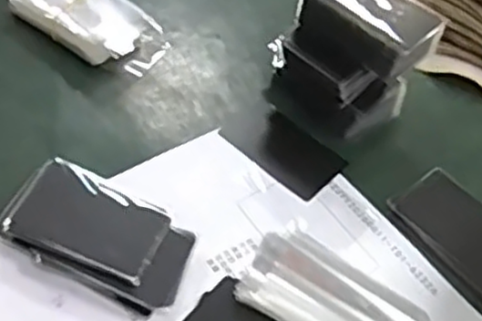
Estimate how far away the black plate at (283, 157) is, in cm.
52.6
